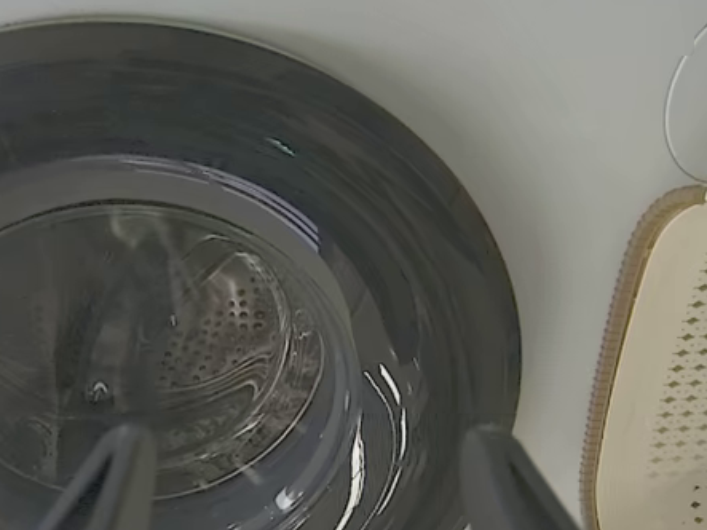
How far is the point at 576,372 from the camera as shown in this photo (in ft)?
1.78

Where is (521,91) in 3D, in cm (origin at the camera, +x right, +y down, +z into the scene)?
(9.0, -9.3, 44.5)

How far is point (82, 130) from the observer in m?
0.36

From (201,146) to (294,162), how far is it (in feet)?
0.15

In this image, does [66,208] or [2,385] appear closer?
[66,208]

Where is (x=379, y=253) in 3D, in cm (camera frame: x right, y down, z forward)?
(1.3, -0.6, 42.7)

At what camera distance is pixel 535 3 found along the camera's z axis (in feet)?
1.40

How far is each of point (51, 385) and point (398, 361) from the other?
0.23 meters

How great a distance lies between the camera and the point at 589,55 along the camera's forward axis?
1.469 feet

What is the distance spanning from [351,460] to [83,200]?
0.817 feet

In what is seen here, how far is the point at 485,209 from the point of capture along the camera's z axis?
470 mm

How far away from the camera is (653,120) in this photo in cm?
47.5

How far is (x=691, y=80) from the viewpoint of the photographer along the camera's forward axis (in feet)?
1.54

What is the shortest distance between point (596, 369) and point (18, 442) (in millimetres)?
392

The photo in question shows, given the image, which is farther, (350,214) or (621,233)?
(621,233)

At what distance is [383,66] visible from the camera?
420 millimetres

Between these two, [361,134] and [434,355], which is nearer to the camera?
[361,134]

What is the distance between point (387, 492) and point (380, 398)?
71mm

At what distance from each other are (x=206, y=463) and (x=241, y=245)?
178mm

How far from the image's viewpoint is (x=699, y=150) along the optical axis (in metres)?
0.49

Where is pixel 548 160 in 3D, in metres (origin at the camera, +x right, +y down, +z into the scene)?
(0.110, -0.059, 0.467)
